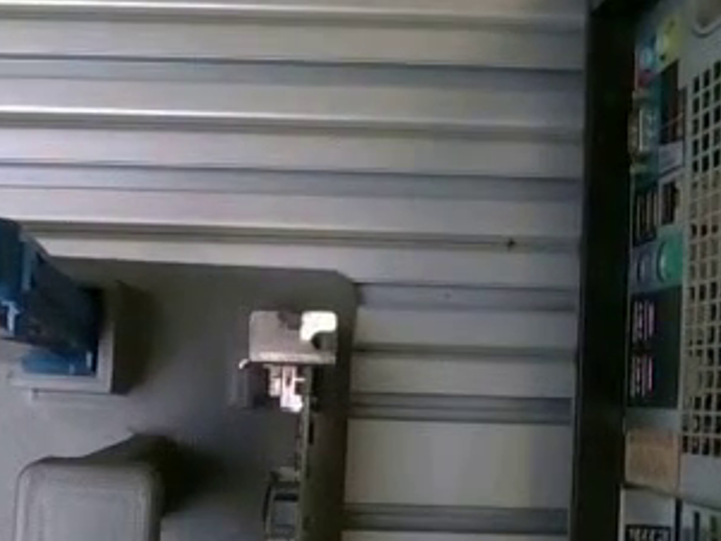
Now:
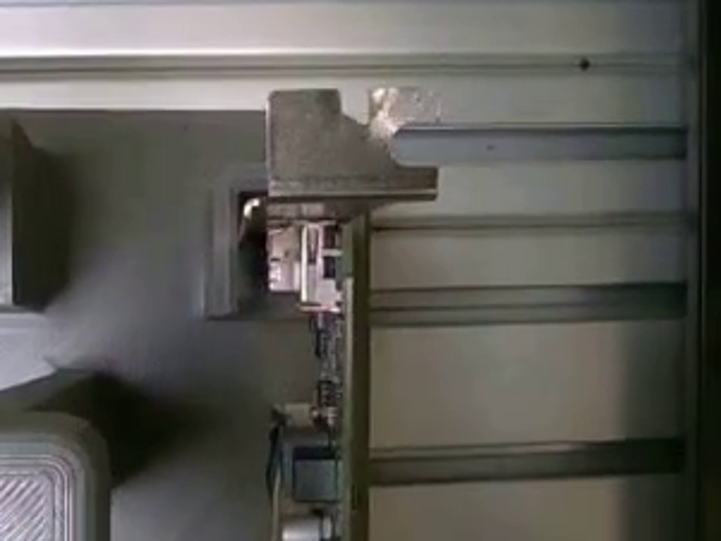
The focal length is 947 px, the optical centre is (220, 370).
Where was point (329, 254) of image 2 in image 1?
[298, 381]
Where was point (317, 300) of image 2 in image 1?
[291, 406]
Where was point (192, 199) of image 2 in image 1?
[232, 325]
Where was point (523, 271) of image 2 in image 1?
[461, 385]
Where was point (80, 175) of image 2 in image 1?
[158, 305]
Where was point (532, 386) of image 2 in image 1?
[464, 466]
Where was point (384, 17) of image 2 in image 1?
[371, 207]
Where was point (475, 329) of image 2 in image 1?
[425, 423]
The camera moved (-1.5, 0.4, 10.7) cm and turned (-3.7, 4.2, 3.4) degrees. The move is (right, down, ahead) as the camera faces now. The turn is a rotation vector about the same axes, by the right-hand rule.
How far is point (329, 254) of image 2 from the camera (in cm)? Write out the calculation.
In image 1: (298, 381)
Lens distortion: small
Without the rotation = (298, 381) rotated by (3.7, -4.2, -3.4) degrees = (227, 317)
Parallax in x = 227 - 329 = -102 px
Pixels from centre = 227 - 220 = 7 px
Depth = (focal length × move right - pixels from centre × move ahead) / parallax = (947 × (-1.5) - 7 × 10.7) / (-102) = (-1420.5 - 74.9) / (-102) = -1495.4 / (-102) = 14.7 cm
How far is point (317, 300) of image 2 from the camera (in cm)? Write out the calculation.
In image 1: (291, 406)
Lens distortion: small
Without the rotation = (291, 406) rotated by (3.7, -4.2, -3.4) degrees = (222, 343)
Parallax in x = 222 - 317 = -95 px
Pixels from centre = 222 - 220 = 2 px
Depth = (focal length × move right - pixels from centre × move ahead) / parallax = (947 × (-1.5) - 2 × 10.7) / (-95) = (-1420.5 - 21.4) / (-95) = -1441.9 / (-95) = 15.2 cm
